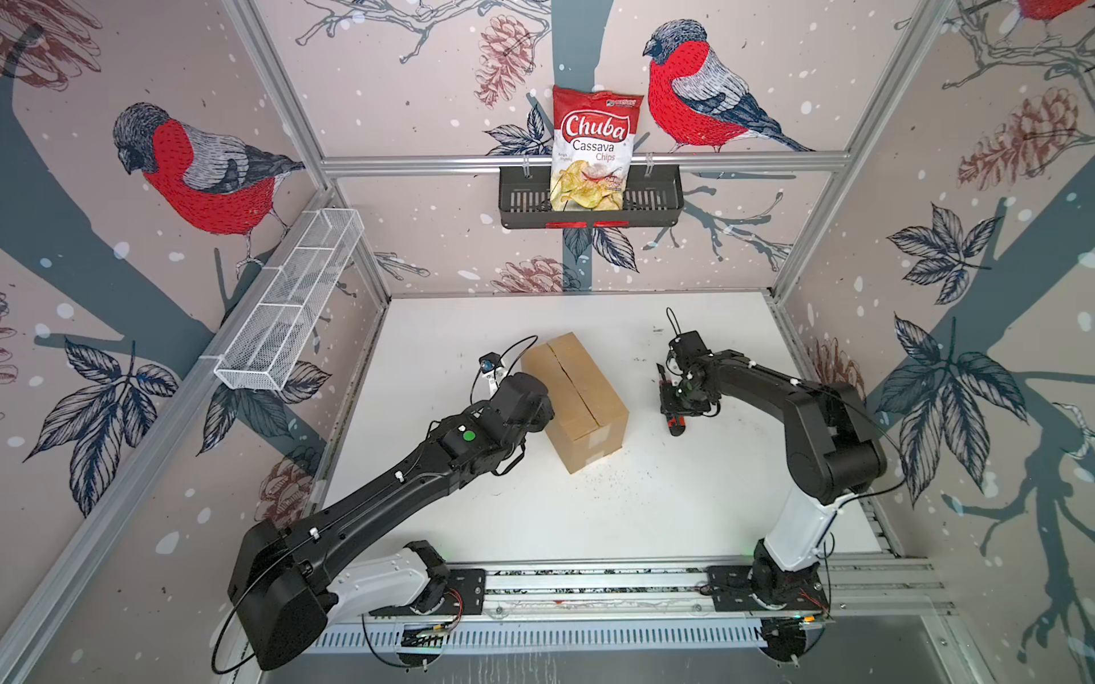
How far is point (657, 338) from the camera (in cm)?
113.7
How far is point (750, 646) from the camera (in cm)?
70.6
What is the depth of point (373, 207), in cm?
106.4
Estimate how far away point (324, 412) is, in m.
0.994
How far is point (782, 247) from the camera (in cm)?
116.6
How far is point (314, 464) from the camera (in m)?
0.937
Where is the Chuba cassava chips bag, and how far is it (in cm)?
(581, 183), 89.0 cm
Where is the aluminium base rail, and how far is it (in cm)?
(601, 592), 75.6 cm
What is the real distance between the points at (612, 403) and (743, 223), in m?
0.644
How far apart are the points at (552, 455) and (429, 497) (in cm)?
45.1
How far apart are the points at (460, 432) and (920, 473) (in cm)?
86.0
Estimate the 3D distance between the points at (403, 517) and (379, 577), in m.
0.147
